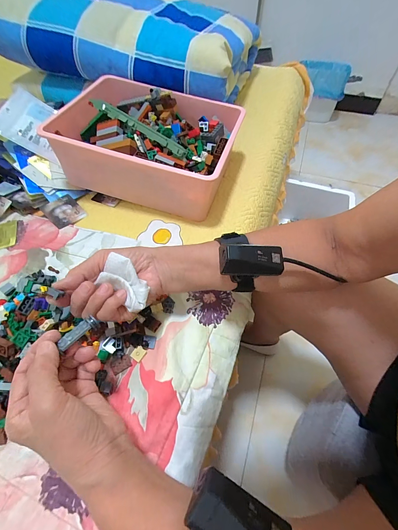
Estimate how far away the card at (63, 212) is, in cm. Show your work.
Edges: (49, 220), (76, 200)
Real span ≈ 6.2 cm
Apparent span = √((76 - 49)² + (220 - 200)²) = 34 px
Focal length ≈ 260 px
Distance = focal length × real span / apparent span = 260 × 6.2 / 34 = 47.4 cm
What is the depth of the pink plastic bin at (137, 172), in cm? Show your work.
Edges: (39, 128), (220, 183)
Real span ≈ 37.2 cm
Apparent span = √((220 - 39)² + (183 - 128)²) = 189 px
Distance = focal length × real span / apparent span = 260 × 37.2 / 189 = 51.2 cm
